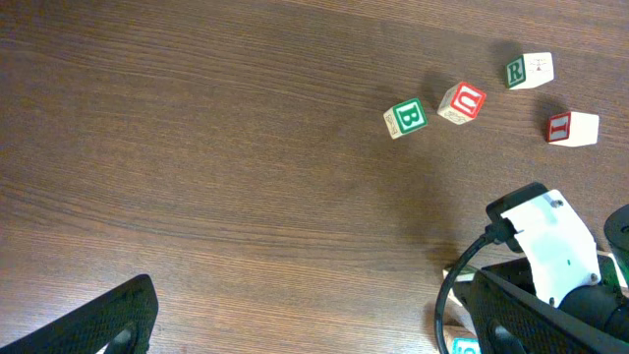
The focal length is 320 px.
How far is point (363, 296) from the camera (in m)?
0.339
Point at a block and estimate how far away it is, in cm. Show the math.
Position in the image: (529, 69)
Edge pixels: (528, 53), (531, 87)
Size in pixels = √((531 − 528)² + (87 − 53)²) = 34 px
True size ≈ 3.5 cm
Distance from the camera = focal length × true size / size in pixels = 320 × 3.5 / 34 = 32.9 cm
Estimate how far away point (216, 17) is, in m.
0.343
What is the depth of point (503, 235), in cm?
23.0
